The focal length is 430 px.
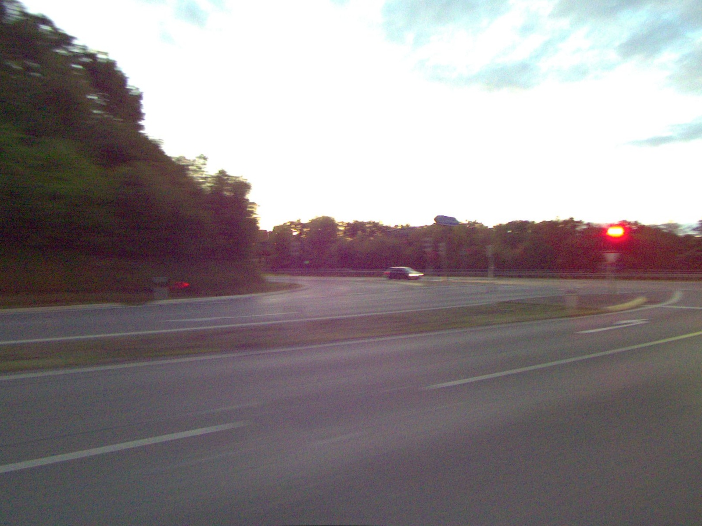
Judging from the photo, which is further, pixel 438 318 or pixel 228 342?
pixel 438 318

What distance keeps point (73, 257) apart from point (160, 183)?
5487 mm

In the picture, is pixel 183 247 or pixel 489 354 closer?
pixel 489 354

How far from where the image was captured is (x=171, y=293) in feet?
73.1

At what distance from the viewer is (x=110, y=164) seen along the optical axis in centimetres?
2731

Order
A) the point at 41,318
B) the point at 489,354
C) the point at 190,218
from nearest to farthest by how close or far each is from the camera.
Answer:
1. the point at 489,354
2. the point at 41,318
3. the point at 190,218

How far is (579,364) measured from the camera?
7248 mm

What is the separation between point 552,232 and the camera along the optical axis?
62060 mm

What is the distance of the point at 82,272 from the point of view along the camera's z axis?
64.5 feet

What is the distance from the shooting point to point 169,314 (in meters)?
14.2

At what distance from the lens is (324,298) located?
2219 centimetres

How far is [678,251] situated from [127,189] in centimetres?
6174

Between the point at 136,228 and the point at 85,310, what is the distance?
8169mm

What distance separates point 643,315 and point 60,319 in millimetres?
18664

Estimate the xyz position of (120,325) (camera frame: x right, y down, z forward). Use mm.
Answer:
(-6388, 1657, 11667)

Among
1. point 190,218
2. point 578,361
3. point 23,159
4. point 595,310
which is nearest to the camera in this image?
point 578,361

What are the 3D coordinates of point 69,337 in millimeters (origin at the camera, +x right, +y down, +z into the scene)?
(-6200, 1581, 9233)

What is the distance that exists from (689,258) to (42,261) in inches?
2447

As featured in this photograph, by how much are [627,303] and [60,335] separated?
20.3m

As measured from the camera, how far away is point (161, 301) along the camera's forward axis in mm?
18872

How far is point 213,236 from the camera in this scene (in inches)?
1124

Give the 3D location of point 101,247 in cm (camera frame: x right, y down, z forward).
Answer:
(-1257, -72, 2118)

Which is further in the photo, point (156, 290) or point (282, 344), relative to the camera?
point (156, 290)
